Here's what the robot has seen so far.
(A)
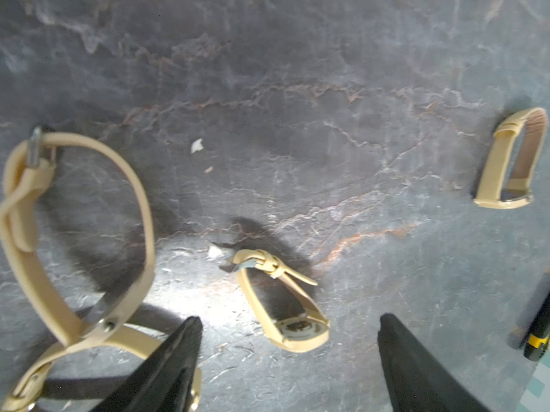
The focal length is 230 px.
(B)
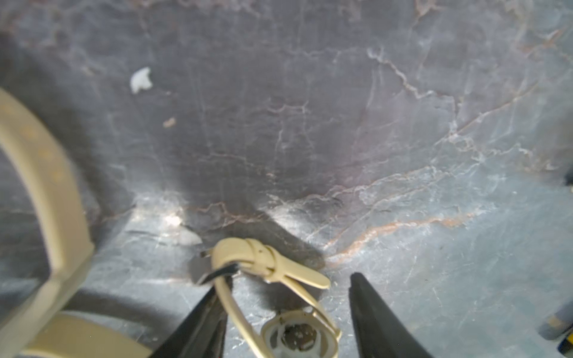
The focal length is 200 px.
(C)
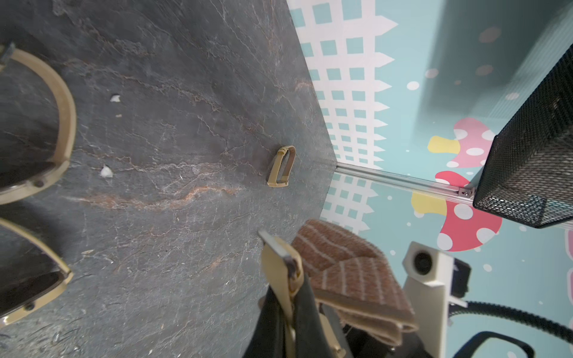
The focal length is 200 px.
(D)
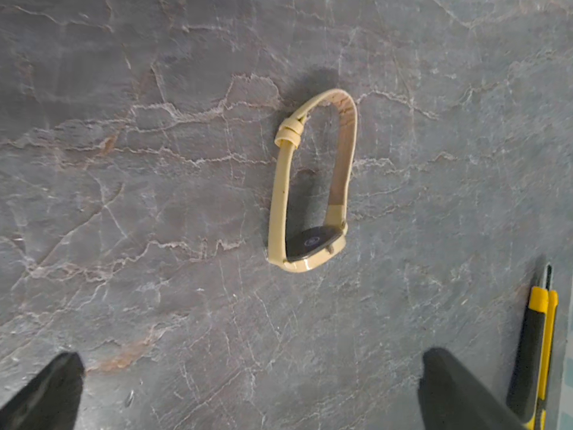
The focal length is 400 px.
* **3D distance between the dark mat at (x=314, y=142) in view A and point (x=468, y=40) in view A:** 0.141 meters
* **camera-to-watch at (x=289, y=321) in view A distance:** 0.159 meters
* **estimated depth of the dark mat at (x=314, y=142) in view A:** 0.136 meters
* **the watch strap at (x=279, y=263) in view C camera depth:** 0.075 meters
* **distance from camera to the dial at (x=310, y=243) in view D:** 0.209 meters
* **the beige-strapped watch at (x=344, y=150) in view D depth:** 0.220 meters
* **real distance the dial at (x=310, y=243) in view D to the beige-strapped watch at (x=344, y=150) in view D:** 0.052 meters
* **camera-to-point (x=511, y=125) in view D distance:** 0.351 meters
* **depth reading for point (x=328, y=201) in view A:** 0.150 meters
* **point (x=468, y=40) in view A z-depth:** 0.155 meters
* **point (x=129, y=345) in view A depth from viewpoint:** 0.116 meters
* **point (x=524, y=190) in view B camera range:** 0.124 meters
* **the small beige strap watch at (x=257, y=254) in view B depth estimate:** 0.080 meters
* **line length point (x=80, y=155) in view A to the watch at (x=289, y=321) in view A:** 0.144 meters
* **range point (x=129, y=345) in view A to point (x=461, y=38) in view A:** 0.269 meters
